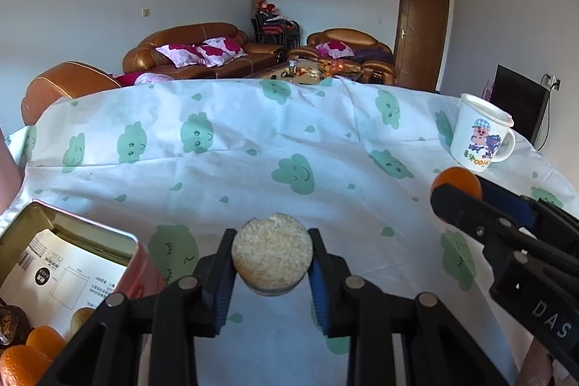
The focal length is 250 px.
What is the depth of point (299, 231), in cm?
10.0
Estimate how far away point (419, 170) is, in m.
0.274
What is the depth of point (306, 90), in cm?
33.3
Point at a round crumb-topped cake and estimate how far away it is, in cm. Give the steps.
Pixel: (272, 252)
Edge pixels: (242, 279), (304, 226)
Apparent span = √((304 − 242)² + (279 − 226)²) = 82 px
Physical span ≈ 3.3 cm
Depth = focal length × physical span / apparent span = 250 × 3.3 / 82 = 10.1 cm
